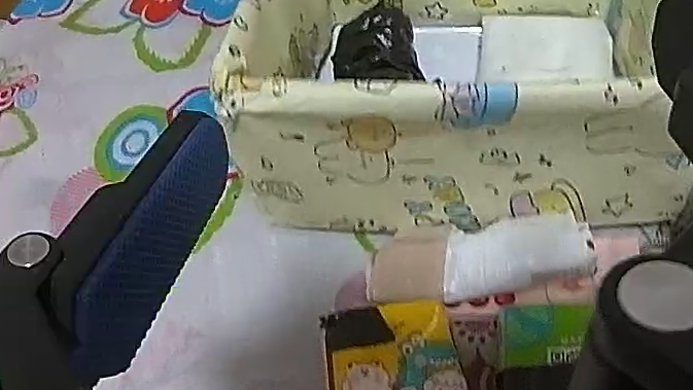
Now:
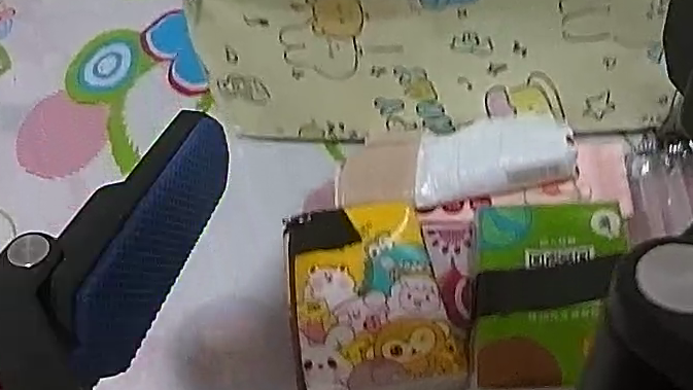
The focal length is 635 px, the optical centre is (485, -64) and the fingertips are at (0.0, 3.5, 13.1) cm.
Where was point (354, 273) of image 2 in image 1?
[389, 369]
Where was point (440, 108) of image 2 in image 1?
[466, 208]
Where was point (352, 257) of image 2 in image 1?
[387, 354]
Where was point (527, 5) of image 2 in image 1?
[554, 126]
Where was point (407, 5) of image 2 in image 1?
[439, 126]
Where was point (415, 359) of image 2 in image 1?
out of view
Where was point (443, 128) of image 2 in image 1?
[469, 226]
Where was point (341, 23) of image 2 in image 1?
[374, 140]
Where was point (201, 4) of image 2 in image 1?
[238, 121]
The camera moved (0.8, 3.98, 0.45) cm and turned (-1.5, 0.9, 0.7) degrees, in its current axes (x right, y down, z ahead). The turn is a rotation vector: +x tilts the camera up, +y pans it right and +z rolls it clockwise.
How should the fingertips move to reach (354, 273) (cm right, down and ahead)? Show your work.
Same point in image 1: (389, 369)
Lens distortion: too large to triangulate
Depth by eye ≈ 18.9 cm
Right of the camera ≈ -4.4 cm
Down from the camera ≈ 11.4 cm
From the fingertips = (right, down, depth) − fingertips = (-4.4, 11.4, 18.9) − (0.0, 3.5, 13.1) = (-4.4, 7.9, 5.8) cm
Would the fingertips close on that exact spot? no
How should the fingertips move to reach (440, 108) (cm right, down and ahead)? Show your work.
Same point in image 1: (466, 208)
Lens distortion: too large to triangulate
Depth by eye ≈ 25.3 cm
Right of the camera ≈ -1.8 cm
Down from the camera ≈ 7.1 cm
From the fingertips = (right, down, depth) − fingertips = (-1.8, 7.1, 25.3) − (0.0, 3.5, 13.1) = (-1.8, 3.6, 12.2) cm
Would the fingertips close on that exact spot? no
